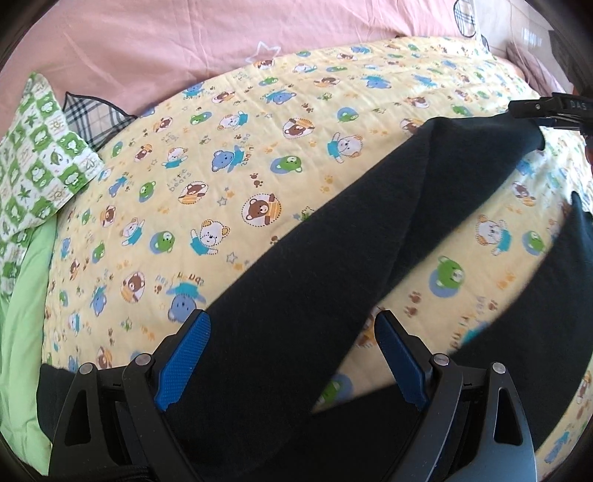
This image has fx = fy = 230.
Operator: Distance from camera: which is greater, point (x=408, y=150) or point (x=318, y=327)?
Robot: Point (x=408, y=150).
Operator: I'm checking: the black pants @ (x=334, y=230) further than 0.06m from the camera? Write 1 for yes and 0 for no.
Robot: 1
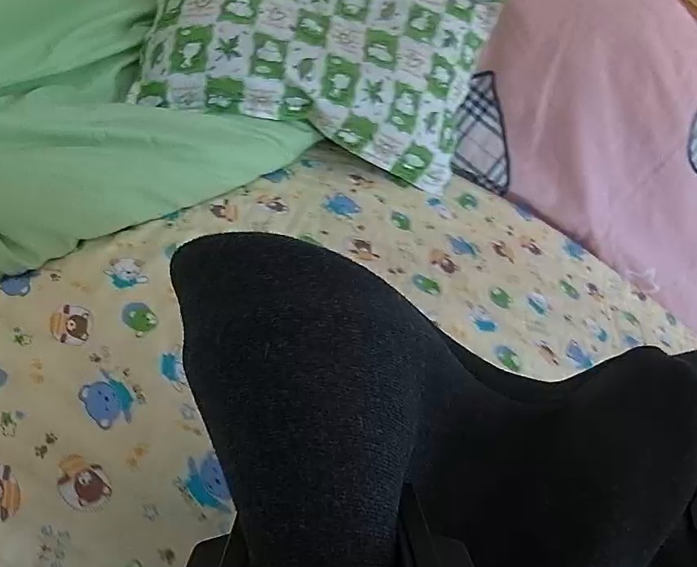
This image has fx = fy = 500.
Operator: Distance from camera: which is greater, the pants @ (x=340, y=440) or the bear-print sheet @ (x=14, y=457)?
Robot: The bear-print sheet.
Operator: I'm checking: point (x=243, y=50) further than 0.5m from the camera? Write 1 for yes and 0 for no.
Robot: 0
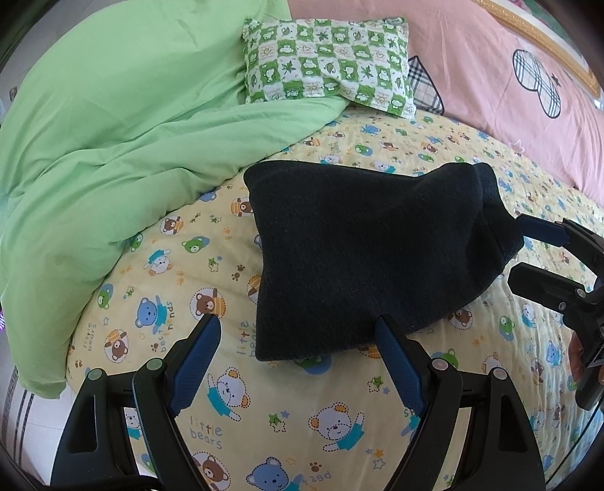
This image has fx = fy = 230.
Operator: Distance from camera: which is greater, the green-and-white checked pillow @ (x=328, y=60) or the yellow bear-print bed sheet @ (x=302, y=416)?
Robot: The green-and-white checked pillow.
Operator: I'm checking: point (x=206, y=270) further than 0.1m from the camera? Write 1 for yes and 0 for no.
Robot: 1
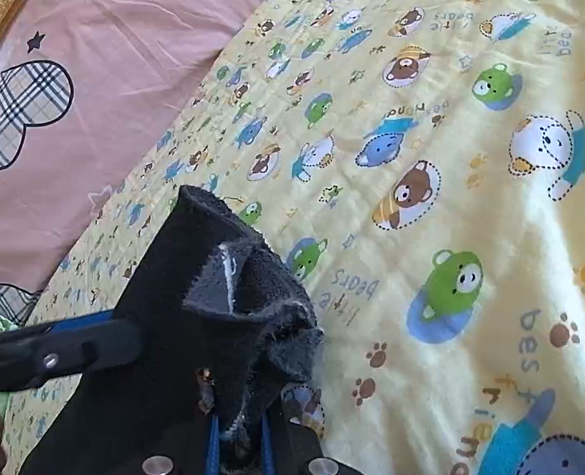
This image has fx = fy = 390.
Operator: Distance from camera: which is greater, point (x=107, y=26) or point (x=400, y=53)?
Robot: Point (x=107, y=26).
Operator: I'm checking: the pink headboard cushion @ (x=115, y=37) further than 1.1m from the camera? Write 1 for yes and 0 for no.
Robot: 0
